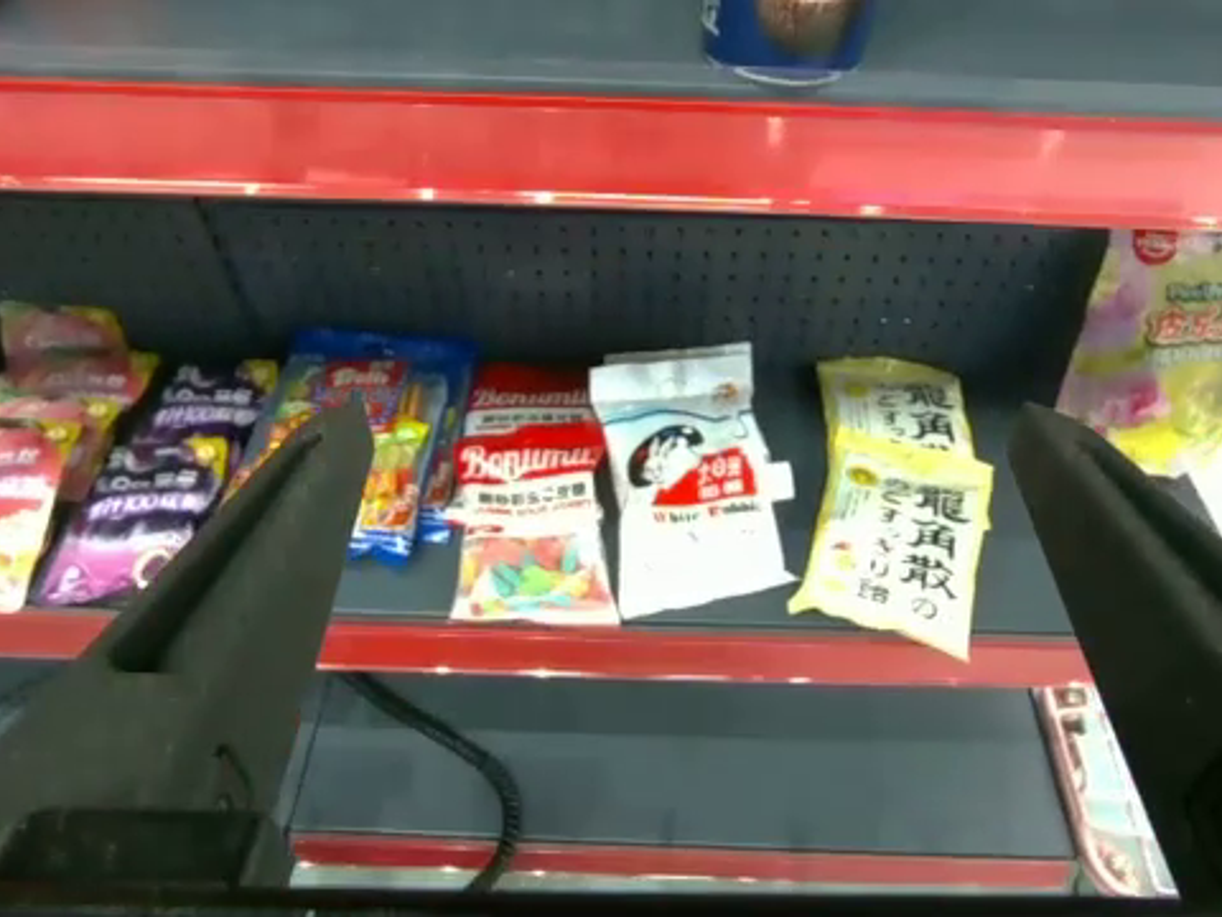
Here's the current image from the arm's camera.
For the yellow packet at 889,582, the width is 12.7 centimeters.
